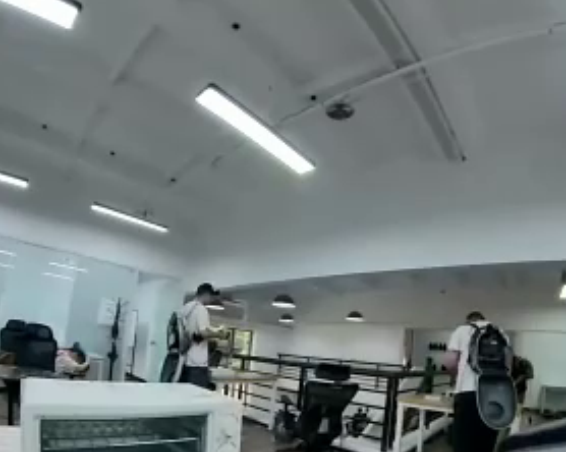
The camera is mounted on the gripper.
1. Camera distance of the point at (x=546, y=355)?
Its depth is about 419.9 cm.
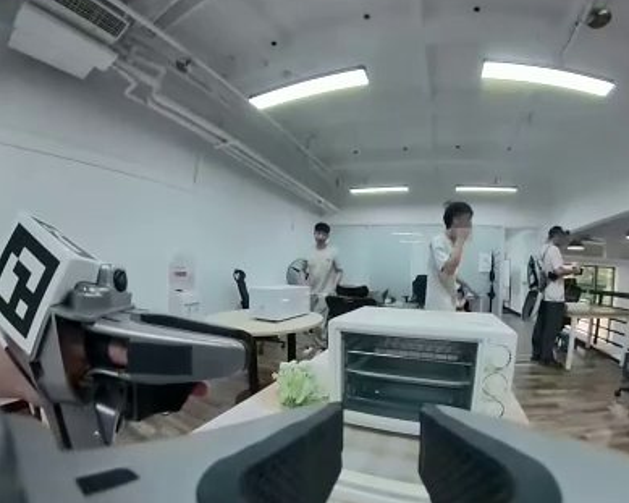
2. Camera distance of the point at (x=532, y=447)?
Its depth is about 4.0 cm.
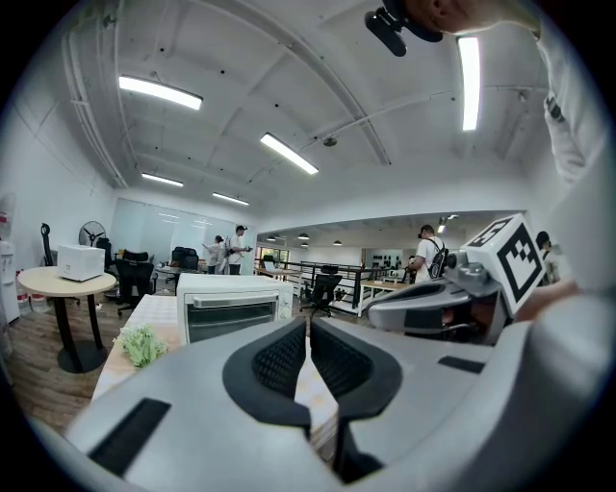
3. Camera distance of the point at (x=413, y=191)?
Its depth is about 248.0 cm.
